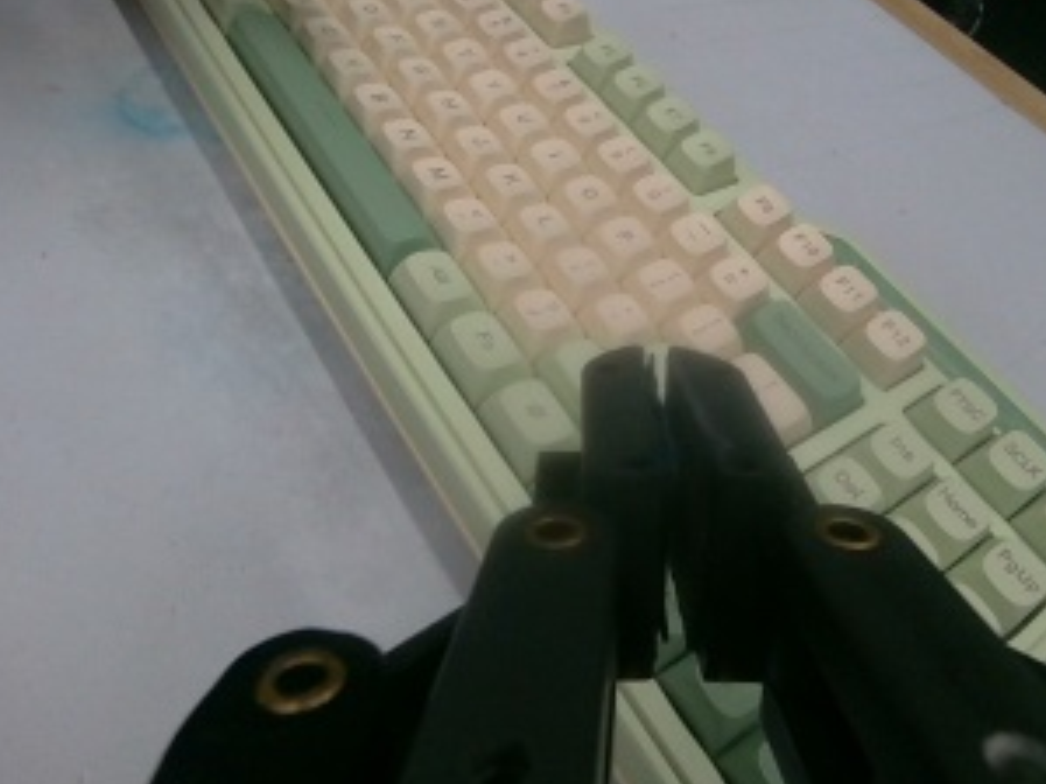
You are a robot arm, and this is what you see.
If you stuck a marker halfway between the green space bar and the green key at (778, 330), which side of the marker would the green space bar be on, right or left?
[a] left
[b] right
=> a
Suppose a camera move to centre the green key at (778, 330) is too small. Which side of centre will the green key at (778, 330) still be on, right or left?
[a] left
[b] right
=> b
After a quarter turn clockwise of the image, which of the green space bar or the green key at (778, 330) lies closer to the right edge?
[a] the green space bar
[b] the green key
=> a
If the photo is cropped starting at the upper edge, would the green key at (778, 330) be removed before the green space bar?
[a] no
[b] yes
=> a
